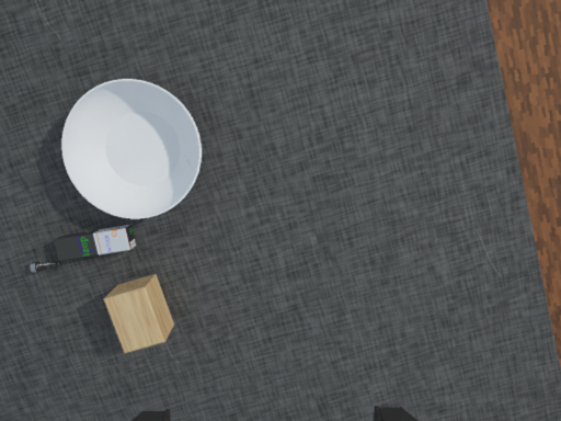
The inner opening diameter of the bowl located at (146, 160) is 10.1 cm.
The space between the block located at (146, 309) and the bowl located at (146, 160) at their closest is 5.4 cm.
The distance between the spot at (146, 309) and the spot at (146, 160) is 11.9 cm.
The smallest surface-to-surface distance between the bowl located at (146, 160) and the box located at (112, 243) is 1.6 cm.
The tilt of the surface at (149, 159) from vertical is 90 deg.
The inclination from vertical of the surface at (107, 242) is 90 deg.
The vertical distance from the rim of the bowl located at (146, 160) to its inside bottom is 2.8 cm.
